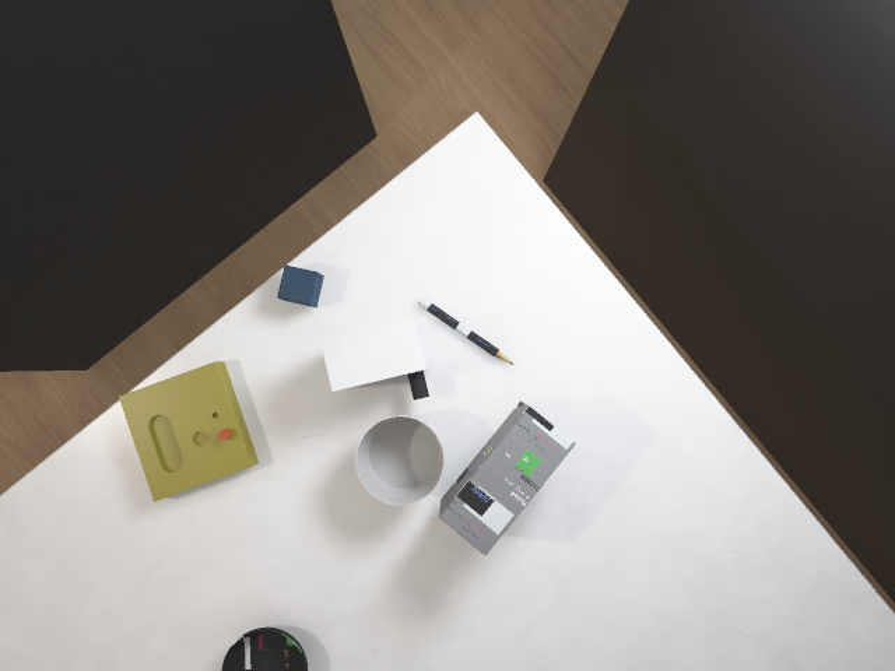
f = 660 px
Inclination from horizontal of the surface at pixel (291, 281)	0°
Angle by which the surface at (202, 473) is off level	0°
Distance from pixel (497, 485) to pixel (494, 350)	6.0 inches
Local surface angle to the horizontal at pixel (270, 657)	0°
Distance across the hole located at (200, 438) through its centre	0.6 inches
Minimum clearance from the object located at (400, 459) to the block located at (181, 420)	4.5 inches
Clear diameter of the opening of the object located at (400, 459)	3.4 inches
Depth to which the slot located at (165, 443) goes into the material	0.2 inches
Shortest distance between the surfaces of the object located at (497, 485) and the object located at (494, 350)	1.5 inches
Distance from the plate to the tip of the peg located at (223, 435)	0.3 inches
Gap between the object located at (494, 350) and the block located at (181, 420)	8.7 inches
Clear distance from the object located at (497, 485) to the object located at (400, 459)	0.7 inches
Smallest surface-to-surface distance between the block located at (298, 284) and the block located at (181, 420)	3.7 inches
